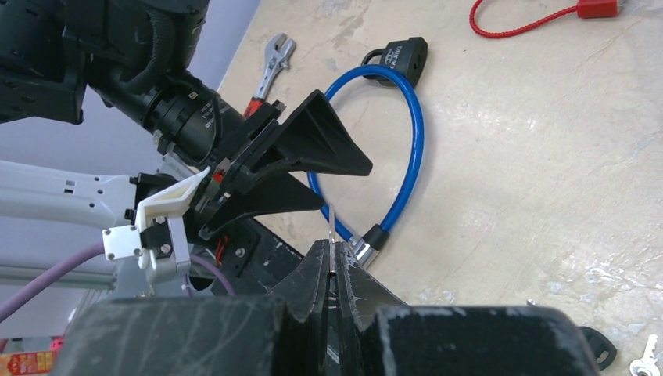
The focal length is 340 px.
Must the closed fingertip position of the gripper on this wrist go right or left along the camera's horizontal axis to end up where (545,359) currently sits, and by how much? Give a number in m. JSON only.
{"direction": "right", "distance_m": 0.020}

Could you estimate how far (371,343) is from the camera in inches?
1.51

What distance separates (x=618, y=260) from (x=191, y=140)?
33.2 cm

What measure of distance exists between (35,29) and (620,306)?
43.7 cm

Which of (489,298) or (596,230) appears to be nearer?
(596,230)

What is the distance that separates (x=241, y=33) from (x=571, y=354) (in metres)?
0.845

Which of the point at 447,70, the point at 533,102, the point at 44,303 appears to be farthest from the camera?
the point at 44,303

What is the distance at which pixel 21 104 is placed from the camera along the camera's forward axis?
215 millimetres

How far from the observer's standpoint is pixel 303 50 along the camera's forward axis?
559mm

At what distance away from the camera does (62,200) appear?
375 millimetres

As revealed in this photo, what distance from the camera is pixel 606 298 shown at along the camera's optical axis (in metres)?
0.253

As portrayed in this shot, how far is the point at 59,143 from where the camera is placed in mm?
606

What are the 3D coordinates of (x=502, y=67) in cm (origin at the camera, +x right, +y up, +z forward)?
(17.1, 12.9, 35.0)

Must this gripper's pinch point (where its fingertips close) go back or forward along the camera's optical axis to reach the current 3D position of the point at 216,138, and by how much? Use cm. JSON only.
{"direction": "forward", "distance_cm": 9.7}

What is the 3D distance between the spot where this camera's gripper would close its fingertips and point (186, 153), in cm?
16.5

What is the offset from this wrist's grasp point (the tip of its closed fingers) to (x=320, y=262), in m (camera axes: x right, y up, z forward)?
(-0.004, 0.004, -0.038)

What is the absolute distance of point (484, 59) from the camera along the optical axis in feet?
1.195

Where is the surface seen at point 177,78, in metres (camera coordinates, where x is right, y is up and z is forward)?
(-0.113, 0.080, 0.238)

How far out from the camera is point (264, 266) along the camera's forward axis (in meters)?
0.470

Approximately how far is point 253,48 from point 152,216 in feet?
1.749

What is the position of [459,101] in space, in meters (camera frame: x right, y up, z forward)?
(0.132, 0.099, 0.368)

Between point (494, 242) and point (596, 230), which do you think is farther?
point (494, 242)

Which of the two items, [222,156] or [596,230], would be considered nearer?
[222,156]

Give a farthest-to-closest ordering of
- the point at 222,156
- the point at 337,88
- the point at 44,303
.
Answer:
the point at 44,303 > the point at 337,88 > the point at 222,156

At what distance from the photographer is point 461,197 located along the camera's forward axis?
339 mm

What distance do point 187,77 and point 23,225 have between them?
1.970 ft

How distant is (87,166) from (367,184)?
1.878 feet
